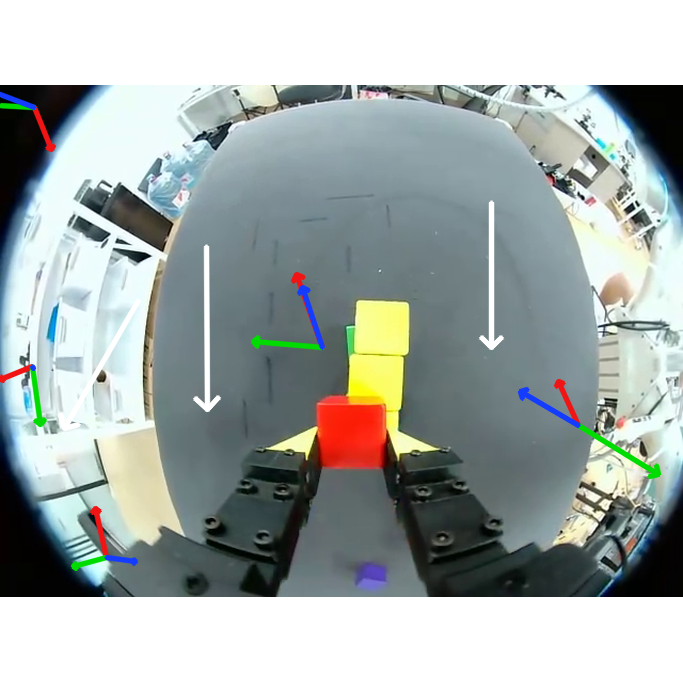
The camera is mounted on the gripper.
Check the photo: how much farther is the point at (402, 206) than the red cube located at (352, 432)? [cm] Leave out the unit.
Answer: 12.8
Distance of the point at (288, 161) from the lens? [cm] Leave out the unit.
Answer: 25.3
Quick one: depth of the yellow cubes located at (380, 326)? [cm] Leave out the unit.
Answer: 12.5
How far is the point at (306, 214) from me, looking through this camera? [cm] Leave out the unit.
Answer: 23.5
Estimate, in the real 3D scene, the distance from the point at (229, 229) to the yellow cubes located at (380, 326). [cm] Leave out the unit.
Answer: 26.5
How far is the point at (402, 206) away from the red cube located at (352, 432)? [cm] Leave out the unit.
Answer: 25.0
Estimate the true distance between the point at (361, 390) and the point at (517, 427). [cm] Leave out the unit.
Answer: 20.3
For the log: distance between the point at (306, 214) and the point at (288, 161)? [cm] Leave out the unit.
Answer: 13.8
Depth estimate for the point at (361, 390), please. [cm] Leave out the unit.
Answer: 12.3
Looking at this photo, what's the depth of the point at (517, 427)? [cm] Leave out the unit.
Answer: 18.9
